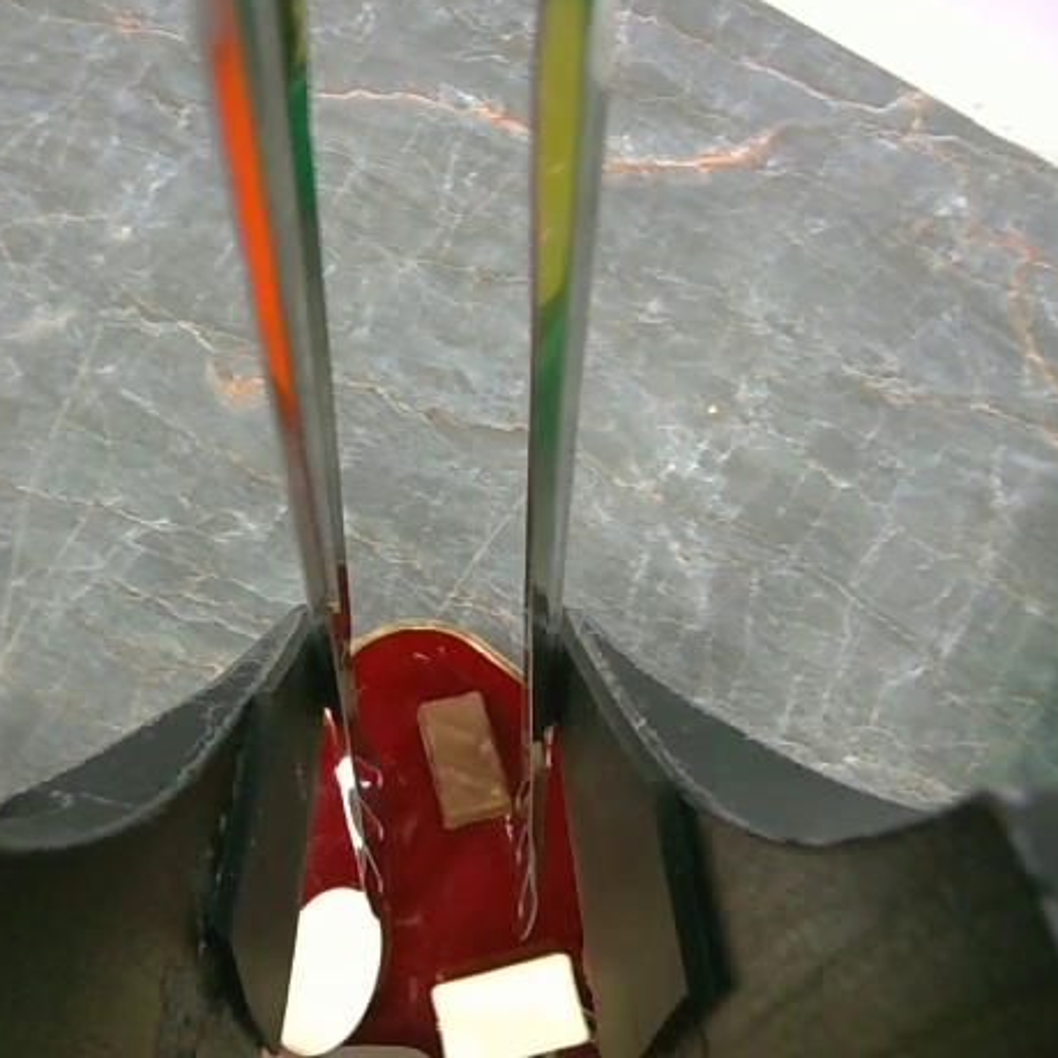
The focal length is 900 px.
Q1. I'm wondering whether the brown chocolate seen at column 466, row 759 is less wide than 0.05 meters. (Y/N)
A1. Y

Q2. How long does the brown chocolate seen at column 466, row 759 measure from end to end, in metres? Leave out the unit.
A2. 0.034

Q3. Which one is deeper in the image, the red tray seen at column 409, row 671 or the white block seen at column 512, row 1008?
A3. red tray

